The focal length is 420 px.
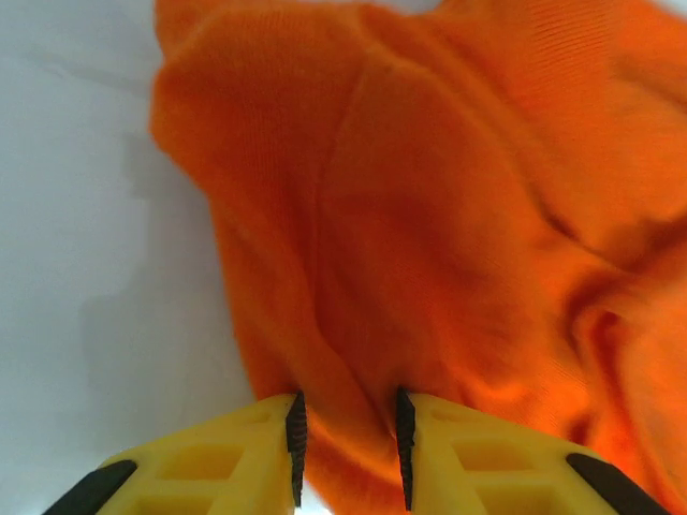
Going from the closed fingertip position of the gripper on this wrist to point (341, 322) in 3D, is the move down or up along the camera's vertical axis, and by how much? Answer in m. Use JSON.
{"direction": "up", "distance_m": 0.021}

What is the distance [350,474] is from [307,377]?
1.14 inches

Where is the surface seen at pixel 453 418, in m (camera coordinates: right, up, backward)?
(0.020, -0.029, -0.076)

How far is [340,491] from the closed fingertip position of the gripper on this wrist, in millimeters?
20

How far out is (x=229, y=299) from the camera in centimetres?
8.5

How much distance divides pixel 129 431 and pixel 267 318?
39mm

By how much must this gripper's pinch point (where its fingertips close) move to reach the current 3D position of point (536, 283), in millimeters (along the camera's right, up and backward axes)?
(44, 29, -5)

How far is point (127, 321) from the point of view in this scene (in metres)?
0.084

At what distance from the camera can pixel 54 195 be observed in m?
0.077

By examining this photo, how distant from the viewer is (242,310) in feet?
0.279

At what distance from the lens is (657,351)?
0.115 m

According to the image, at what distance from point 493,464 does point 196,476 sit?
0.048m

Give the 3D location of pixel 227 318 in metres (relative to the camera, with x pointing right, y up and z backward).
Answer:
(-0.025, -0.013, -0.090)

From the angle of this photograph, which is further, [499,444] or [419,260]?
[419,260]

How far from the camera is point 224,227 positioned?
0.081 m

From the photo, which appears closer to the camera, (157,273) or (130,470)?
(130,470)

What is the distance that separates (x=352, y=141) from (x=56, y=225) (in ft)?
0.190

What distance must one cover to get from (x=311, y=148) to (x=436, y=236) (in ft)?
0.105

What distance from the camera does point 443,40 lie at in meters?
0.083

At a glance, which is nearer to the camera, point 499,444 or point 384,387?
point 499,444

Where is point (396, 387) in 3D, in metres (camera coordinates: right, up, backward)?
(0.012, -0.029, -0.094)

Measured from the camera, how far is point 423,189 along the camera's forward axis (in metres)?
0.086

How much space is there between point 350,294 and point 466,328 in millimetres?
28

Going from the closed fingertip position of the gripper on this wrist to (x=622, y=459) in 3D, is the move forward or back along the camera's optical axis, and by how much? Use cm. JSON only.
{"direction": "forward", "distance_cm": 2.4}

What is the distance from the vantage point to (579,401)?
109 millimetres
